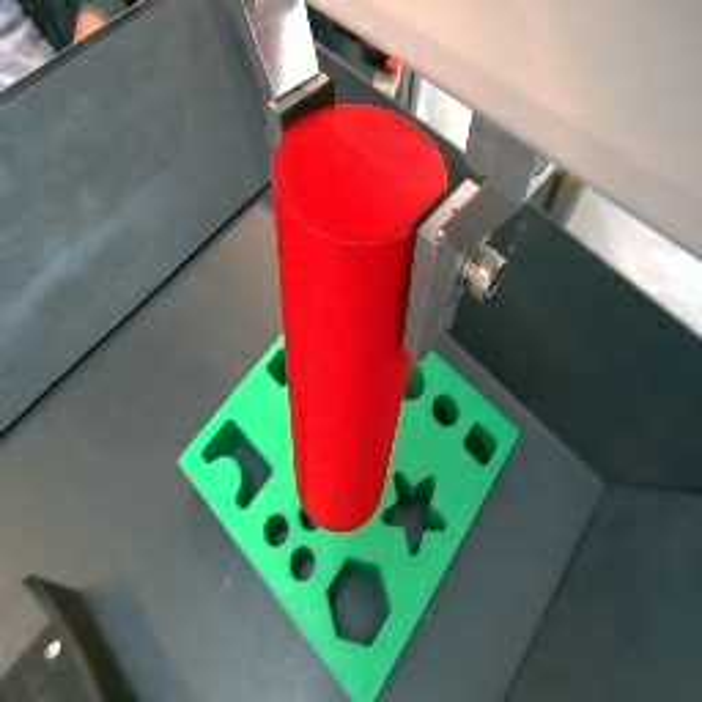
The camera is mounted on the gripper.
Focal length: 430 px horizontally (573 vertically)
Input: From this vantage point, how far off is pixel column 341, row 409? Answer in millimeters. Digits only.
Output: 162
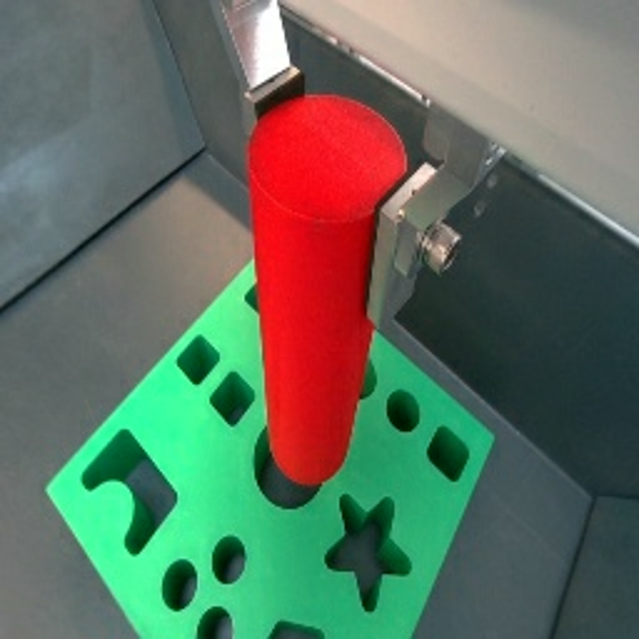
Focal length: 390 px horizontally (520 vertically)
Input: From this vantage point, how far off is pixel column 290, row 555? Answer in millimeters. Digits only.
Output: 254
